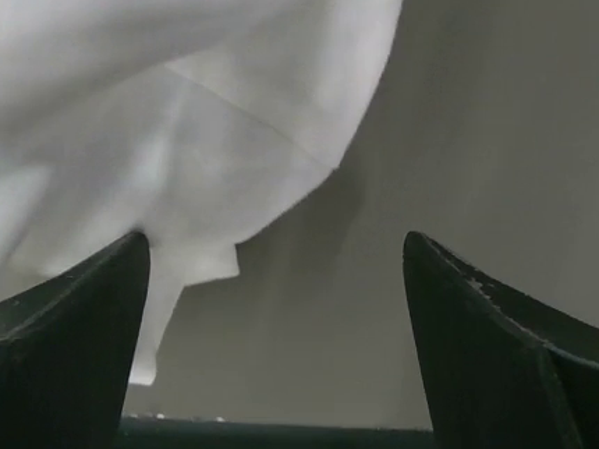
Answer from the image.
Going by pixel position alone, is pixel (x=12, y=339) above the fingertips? nope
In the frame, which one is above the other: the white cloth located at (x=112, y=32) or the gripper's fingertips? the white cloth located at (x=112, y=32)
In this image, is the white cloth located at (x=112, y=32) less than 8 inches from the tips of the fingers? yep
